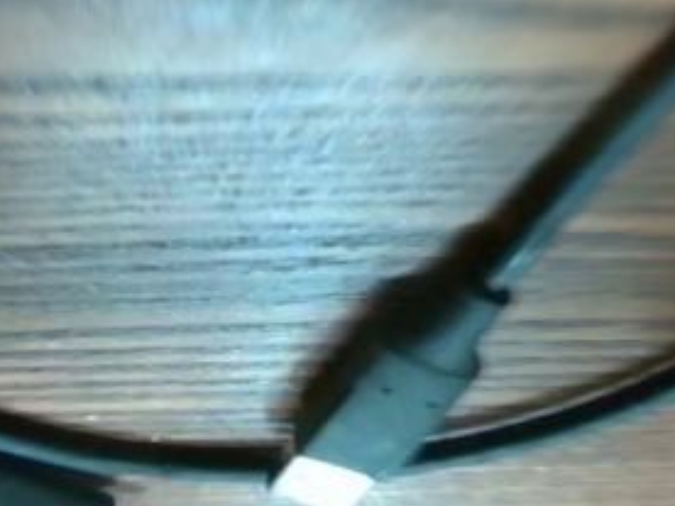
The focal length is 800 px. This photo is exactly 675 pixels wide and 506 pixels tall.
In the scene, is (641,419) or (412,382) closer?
(412,382)

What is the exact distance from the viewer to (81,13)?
0.06 meters

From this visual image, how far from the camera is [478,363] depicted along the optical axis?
0.10m

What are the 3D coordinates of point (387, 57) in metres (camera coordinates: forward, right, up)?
(0.067, 0.004, 0.017)

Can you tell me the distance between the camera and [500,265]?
0.290 ft

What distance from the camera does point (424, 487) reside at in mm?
137

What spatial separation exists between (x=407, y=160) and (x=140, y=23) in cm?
2.8

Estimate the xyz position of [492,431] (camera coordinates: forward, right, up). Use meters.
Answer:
(0.122, 0.023, -0.027)

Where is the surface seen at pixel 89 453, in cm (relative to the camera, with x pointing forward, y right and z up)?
(11.7, -3.6, -2.9)

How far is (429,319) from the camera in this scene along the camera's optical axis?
94 millimetres

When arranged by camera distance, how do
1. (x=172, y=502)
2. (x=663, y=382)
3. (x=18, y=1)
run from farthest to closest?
(x=172, y=502), (x=663, y=382), (x=18, y=1)

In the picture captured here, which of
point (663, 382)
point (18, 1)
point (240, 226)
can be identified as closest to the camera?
point (18, 1)

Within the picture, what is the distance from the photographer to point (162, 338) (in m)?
0.10

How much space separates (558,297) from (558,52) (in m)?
0.04

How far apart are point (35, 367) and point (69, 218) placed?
30 mm

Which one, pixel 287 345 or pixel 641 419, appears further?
pixel 641 419

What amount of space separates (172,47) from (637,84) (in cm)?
4.1

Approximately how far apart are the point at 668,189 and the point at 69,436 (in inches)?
3.39

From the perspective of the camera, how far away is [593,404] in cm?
11.7

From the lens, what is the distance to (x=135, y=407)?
11.0 centimetres

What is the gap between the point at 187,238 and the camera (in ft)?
0.27
